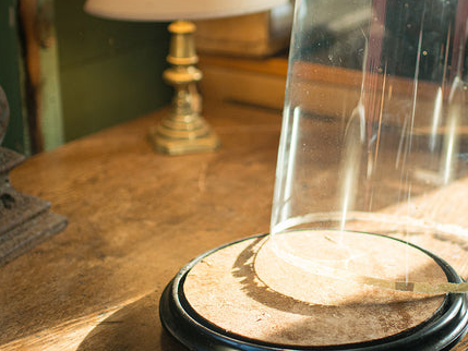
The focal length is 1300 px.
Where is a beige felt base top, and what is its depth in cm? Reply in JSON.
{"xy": [299, 299], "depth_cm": 123.5}
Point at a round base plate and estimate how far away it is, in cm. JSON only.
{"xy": [303, 318], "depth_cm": 120.0}
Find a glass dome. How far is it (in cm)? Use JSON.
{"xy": [415, 80], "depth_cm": 142.8}
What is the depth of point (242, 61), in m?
2.006
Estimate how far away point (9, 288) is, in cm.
133.4
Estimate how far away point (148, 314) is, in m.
1.277
